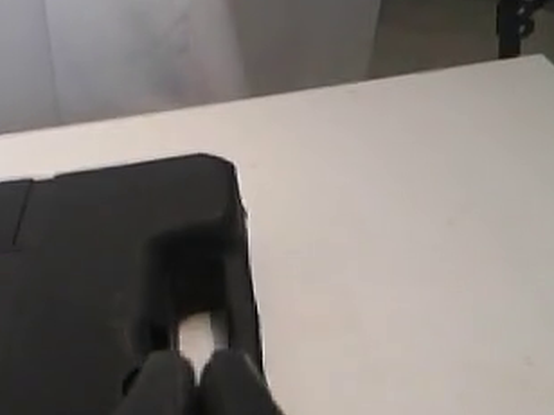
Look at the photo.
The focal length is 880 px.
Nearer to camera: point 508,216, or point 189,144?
point 508,216
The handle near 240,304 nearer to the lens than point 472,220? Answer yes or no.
yes
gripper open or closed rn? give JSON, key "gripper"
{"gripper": "closed"}
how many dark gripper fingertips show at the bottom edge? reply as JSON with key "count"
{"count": 2}
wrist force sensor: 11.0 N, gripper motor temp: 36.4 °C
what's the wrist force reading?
11.0 N
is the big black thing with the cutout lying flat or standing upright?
lying flat
